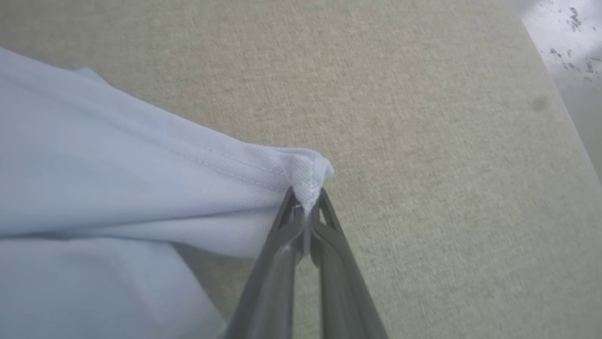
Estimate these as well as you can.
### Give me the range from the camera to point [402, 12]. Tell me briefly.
Along the camera's viewing axis, point [402, 12] is 17.4cm out.

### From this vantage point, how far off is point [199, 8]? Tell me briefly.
The camera depth at point [199, 8] is 15.1cm.

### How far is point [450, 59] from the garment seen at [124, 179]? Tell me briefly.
From point [450, 59] to the garment seen at [124, 179] it is 20.6cm.

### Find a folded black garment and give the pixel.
This image doesn't seem to have a folded black garment in it.

